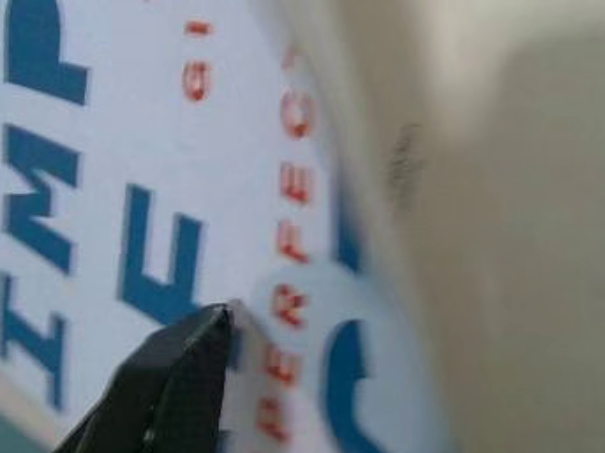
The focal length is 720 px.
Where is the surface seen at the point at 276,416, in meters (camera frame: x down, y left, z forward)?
(0.031, 0.004, 0.116)

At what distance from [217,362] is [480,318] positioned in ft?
0.121

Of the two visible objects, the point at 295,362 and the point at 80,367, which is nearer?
the point at 295,362

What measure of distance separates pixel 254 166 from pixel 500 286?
0.045 metres

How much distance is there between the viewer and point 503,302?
0.090 metres

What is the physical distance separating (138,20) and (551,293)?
0.089m

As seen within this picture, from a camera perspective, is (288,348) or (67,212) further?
(67,212)

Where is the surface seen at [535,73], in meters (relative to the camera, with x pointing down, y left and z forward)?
(-0.019, -0.029, 0.087)

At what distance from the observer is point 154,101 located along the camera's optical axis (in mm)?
132

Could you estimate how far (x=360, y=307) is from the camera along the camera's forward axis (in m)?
0.103

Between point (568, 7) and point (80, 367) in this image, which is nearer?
point (568, 7)

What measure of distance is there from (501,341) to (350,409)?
27 millimetres

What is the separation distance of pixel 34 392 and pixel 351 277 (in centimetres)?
10.1

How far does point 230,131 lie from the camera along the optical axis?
0.119 metres

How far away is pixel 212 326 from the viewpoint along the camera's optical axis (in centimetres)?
10.0

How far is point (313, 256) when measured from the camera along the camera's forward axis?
0.357ft

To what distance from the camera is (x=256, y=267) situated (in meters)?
0.118

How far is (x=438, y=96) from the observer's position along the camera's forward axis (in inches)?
3.71

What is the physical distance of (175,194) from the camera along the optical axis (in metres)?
0.130

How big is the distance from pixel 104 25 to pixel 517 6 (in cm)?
8.2

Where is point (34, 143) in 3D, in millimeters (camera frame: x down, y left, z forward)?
(-18, 58, 164)
